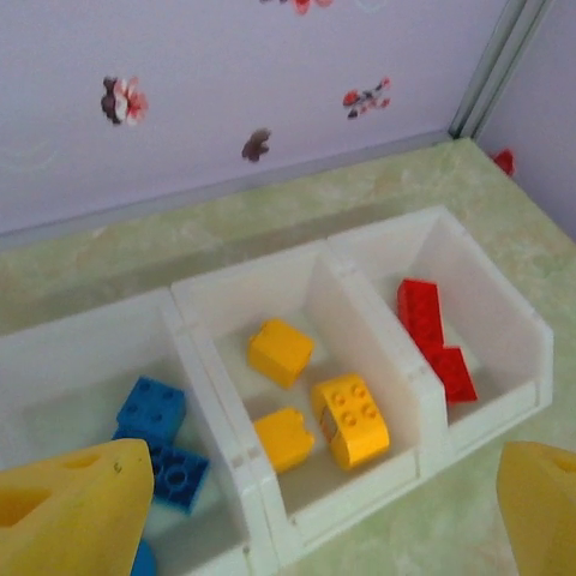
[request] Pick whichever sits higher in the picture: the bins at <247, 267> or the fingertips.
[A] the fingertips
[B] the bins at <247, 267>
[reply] B
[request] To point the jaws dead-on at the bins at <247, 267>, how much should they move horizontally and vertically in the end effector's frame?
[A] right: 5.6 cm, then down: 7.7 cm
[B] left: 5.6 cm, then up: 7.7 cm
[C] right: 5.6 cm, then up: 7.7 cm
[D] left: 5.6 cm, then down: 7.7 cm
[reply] D
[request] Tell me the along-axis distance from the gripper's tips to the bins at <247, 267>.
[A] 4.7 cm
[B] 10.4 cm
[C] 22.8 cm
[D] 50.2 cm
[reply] C
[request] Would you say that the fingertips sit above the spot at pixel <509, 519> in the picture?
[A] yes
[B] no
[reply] A
